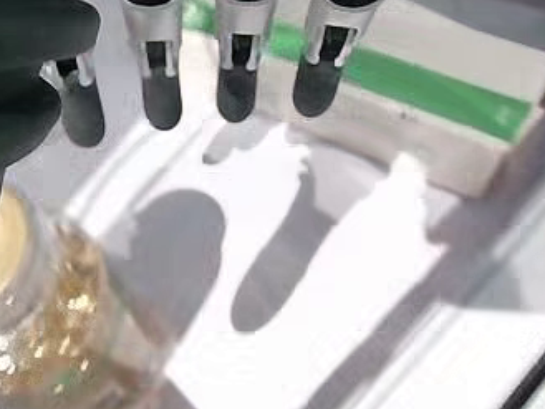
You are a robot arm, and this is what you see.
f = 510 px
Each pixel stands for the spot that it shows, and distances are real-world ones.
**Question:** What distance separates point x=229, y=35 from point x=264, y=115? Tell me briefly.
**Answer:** Straight-line distance, point x=229, y=35 to point x=264, y=115: 109 mm.

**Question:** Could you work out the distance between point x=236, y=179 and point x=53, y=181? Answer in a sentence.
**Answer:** In the real scene, point x=236, y=179 and point x=53, y=181 are separated by 96 mm, point to point.

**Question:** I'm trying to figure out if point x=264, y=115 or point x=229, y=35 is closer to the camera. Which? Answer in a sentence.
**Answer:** Looking at point x=264, y=115 and point x=229, y=35, the camera sits closer to point x=229, y=35.

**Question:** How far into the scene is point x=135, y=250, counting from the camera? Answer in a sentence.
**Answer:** From the viewpoint of this photo, point x=135, y=250 is 234 mm away.

